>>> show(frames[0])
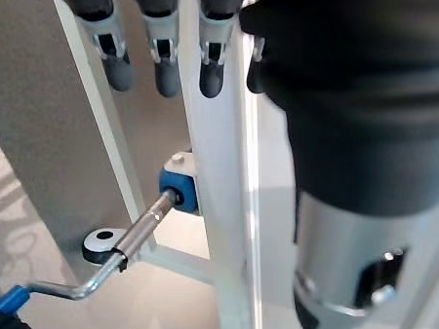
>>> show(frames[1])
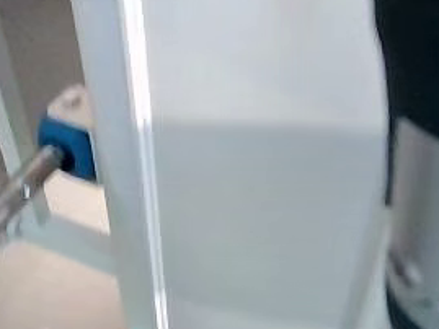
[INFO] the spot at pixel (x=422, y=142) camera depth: 69 mm
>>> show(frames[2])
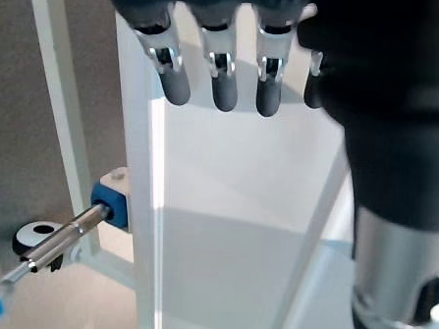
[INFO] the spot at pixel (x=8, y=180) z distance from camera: 600 mm
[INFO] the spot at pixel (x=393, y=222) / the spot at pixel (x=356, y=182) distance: 11 mm
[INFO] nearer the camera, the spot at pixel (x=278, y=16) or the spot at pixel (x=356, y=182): the spot at pixel (x=356, y=182)
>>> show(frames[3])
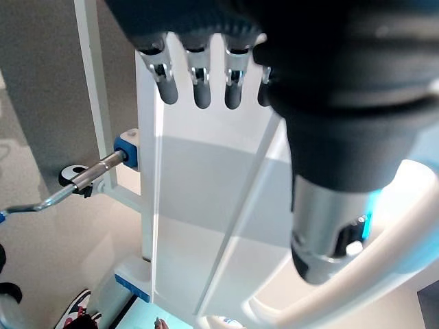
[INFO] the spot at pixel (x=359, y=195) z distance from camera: 61 mm
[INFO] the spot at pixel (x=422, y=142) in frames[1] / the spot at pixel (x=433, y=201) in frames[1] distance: 10 mm
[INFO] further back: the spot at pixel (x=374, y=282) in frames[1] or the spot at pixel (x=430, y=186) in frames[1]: the spot at pixel (x=374, y=282) in frames[1]
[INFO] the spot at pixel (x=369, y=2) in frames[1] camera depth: 171 mm
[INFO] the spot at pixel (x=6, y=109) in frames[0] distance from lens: 478 mm
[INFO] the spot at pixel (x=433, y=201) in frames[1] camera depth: 73 mm
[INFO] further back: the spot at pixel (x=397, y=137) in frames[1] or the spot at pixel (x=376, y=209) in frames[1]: the spot at pixel (x=376, y=209) in frames[1]
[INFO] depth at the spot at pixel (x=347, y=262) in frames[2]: 174 mm
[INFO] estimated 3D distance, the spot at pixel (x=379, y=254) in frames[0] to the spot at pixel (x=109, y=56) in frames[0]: 143 mm
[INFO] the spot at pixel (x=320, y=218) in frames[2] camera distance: 174 mm
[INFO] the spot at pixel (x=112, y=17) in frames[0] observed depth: 126 mm
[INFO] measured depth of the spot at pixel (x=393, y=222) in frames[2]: 59 mm
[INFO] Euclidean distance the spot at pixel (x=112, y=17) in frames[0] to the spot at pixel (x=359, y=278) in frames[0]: 127 mm
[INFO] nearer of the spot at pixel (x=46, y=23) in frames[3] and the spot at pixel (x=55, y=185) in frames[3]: the spot at pixel (x=46, y=23) in frames[3]
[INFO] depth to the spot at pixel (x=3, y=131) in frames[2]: 576 mm
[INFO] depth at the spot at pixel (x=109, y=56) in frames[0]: 152 mm
